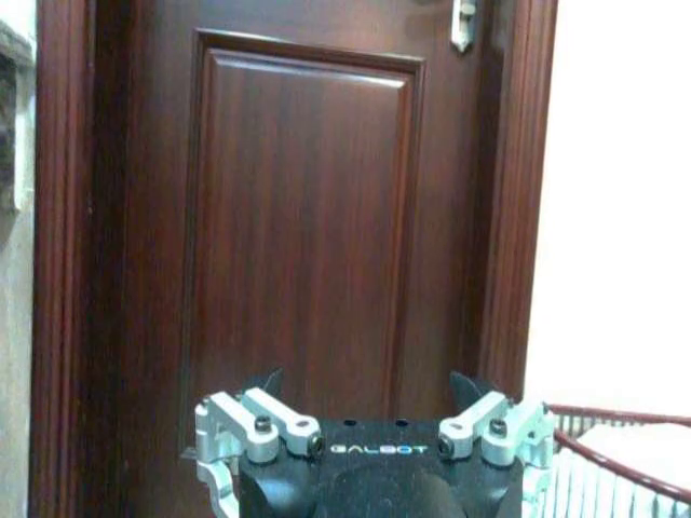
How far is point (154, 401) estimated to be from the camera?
682 millimetres

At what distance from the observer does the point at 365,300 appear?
2.297 feet

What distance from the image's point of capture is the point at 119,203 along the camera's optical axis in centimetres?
63.6

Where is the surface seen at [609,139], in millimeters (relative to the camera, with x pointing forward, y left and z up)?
(610, -449, 161)

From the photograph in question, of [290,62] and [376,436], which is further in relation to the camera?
[290,62]

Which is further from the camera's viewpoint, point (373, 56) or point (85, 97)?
point (373, 56)

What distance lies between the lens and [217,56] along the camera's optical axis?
0.660 metres

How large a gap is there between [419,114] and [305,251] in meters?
0.302

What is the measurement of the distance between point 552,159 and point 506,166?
0.088 meters

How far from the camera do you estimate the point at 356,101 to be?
26.84 inches

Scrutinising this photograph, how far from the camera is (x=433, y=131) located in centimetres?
69.1

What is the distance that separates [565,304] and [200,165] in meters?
0.695

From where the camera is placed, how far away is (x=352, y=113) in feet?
2.238

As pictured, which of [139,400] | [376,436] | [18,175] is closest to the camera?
[376,436]

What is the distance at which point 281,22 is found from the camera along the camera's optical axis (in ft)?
2.183

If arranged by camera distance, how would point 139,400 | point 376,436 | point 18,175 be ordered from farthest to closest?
point 139,400, point 18,175, point 376,436

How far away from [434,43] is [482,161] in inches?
7.81

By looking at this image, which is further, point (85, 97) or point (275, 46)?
point (275, 46)

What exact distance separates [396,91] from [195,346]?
54.4cm

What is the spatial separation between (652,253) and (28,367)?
41.78 inches

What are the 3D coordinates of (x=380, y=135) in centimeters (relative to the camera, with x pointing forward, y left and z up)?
(68.7, -5.6, 18.7)

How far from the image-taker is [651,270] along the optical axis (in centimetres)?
62.1

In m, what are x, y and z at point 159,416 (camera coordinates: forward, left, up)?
(0.684, 0.380, -0.226)
